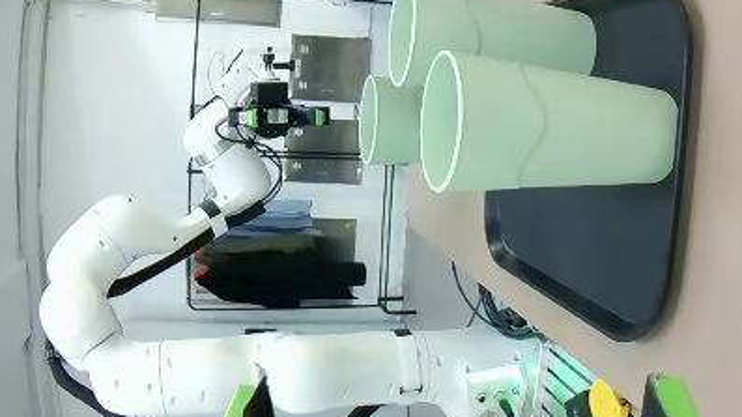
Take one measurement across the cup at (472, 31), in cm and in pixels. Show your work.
Physical size ~ 17.1 cm
Endpoints: (389, 31), (595, 31)
Size in the image = 595 - 389 = 206 px
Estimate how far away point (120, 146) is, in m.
3.95
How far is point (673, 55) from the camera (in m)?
0.43
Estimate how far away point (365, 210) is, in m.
4.42
